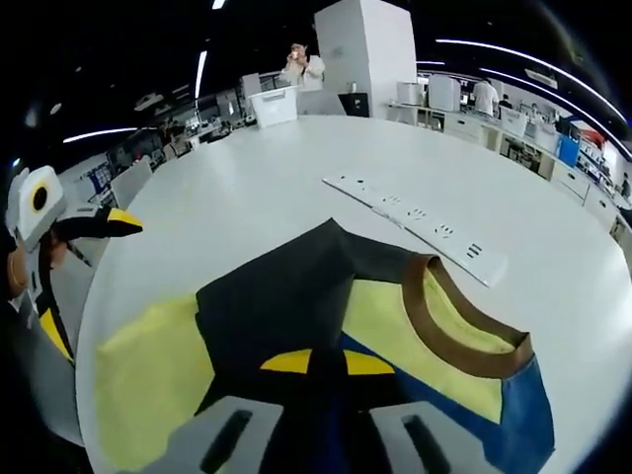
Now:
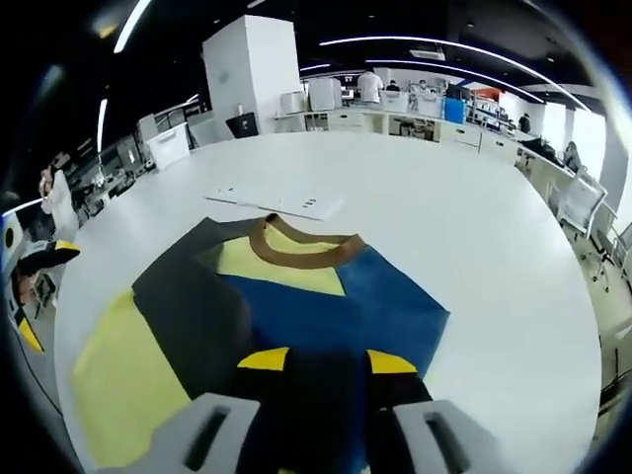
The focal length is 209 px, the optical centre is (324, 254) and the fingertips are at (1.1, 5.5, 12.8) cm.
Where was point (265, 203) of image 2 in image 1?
[415, 226]
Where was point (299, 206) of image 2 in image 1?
[463, 252]
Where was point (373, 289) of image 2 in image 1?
[523, 420]
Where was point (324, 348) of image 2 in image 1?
out of view
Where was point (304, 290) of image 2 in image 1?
[462, 408]
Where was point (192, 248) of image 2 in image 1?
[309, 269]
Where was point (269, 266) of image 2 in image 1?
[428, 354]
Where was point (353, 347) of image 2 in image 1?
out of view
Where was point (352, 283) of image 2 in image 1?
[510, 409]
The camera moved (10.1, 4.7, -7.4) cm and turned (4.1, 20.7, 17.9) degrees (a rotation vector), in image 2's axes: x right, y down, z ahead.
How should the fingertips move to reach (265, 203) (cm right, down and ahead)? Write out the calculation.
Same point in image 1: (415, 226)
Lens distortion: too large to triangulate
Depth by eye ≈ 32.1 cm
Right of the camera ≈ -9.6 cm
Down from the camera ≈ -8.2 cm
Offset = (right, down, depth) - fingertips = (-9.6, -8.2, 32.1) - (1.1, 5.5, 12.8) = (-10.7, -13.7, 19.3) cm
Between the fingers? no
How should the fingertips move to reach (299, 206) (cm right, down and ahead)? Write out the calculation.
Same point in image 1: (463, 252)
Lens distortion: too large to triangulate
Depth by eye ≈ 29.8 cm
Right of the camera ≈ -3.6 cm
Down from the camera ≈ -7.0 cm
Offset = (right, down, depth) - fingertips = (-3.6, -7.0, 29.8) - (1.1, 5.5, 12.8) = (-4.7, -12.5, 17.0) cm
Between the fingers? no
